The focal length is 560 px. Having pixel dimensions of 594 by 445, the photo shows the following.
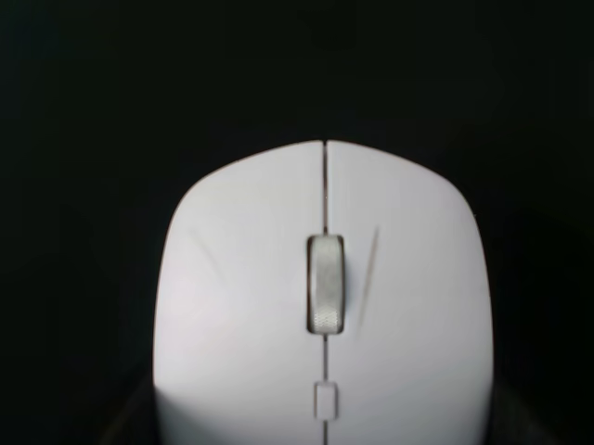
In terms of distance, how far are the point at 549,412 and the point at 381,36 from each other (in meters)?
0.095

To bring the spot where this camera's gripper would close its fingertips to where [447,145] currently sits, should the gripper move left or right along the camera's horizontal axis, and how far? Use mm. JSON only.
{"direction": "right", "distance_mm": 36}

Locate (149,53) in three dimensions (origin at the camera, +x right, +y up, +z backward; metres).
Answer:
(-0.038, 0.045, -0.147)

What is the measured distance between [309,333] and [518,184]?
88 mm

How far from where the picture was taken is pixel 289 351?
0.092 m

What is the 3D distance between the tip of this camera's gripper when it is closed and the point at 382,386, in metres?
0.030

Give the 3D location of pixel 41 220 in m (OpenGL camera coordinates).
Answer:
(-0.072, 0.002, -0.160)

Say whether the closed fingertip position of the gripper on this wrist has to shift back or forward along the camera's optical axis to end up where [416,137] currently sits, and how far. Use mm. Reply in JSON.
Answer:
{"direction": "forward", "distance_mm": 30}

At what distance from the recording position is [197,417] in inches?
3.69

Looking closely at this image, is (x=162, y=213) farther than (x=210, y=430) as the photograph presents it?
Yes

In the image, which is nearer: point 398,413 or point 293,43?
point 398,413

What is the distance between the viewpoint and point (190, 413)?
0.094m

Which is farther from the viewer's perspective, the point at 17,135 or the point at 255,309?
the point at 17,135

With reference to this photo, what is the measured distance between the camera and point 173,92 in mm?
149

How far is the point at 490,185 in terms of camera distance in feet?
0.501

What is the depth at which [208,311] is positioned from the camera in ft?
0.311

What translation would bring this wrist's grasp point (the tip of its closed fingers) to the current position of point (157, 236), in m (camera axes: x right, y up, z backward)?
(-0.044, 0.028, -0.041)

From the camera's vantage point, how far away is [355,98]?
148 millimetres

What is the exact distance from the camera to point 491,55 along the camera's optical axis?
144 mm

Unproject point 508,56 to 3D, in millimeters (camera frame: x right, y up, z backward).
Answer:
(54, 43, -144)

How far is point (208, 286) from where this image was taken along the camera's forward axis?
0.096 m

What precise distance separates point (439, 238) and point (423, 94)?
0.062 metres

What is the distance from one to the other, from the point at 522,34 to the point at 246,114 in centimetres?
7.3

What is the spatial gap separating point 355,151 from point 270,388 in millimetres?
44
